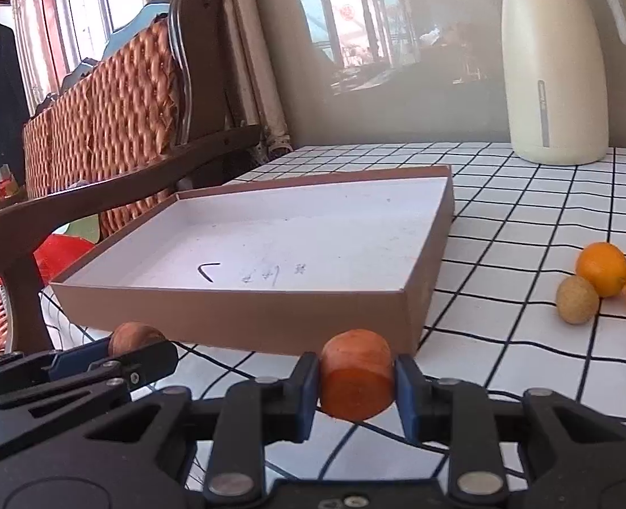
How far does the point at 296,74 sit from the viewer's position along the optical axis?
0.801 meters

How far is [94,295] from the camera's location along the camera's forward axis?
0.312m

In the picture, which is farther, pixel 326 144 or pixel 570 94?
pixel 326 144

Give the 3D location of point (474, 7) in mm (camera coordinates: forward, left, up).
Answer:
(527, -232, 376)

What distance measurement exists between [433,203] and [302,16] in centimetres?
55.4

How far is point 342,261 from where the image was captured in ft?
1.119

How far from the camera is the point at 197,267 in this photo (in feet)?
1.317

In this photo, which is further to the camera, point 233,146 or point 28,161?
point 28,161

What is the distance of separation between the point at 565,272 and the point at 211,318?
0.238m

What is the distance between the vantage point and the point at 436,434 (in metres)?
0.090

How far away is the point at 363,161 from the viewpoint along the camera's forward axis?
0.624m

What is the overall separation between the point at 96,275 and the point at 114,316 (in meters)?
0.103

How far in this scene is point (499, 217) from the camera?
354mm

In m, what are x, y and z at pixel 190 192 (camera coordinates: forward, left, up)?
(0.503, 0.152, 0.075)

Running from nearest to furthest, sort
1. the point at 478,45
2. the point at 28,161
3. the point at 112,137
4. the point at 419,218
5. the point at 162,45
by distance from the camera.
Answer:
the point at 419,218
the point at 478,45
the point at 162,45
the point at 112,137
the point at 28,161

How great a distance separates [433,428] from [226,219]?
431 millimetres

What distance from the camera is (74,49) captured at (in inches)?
66.86

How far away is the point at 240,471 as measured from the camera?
0.061 metres

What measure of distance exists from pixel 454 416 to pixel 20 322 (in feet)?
2.140

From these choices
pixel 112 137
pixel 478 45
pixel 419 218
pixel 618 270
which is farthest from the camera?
pixel 112 137

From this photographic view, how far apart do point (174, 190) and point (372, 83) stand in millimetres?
413

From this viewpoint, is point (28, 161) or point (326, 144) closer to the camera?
point (326, 144)

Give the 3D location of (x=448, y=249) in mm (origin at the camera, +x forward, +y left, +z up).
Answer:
(327, -107, 5)
